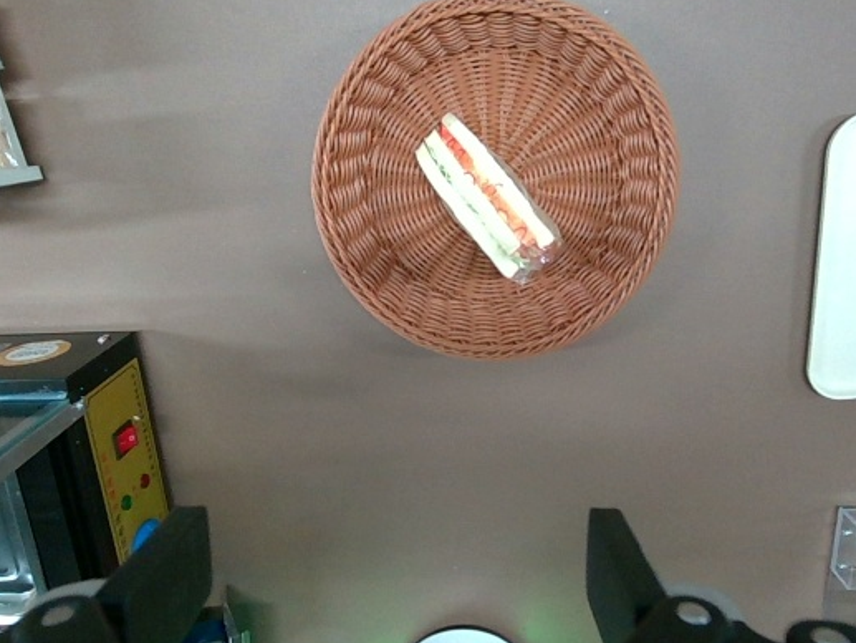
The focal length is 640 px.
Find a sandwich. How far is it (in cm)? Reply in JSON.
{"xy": [484, 196], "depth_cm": 48.1}
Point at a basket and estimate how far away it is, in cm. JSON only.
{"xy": [383, 254], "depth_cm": 57.3}
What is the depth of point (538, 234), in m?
0.458
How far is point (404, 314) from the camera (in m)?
0.560
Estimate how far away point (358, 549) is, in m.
0.691
